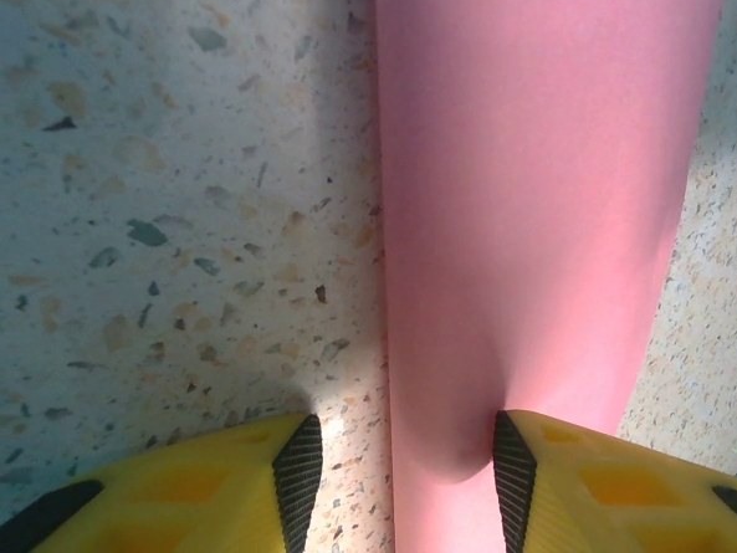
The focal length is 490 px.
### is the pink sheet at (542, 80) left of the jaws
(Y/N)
N

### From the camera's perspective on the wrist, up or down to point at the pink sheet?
up

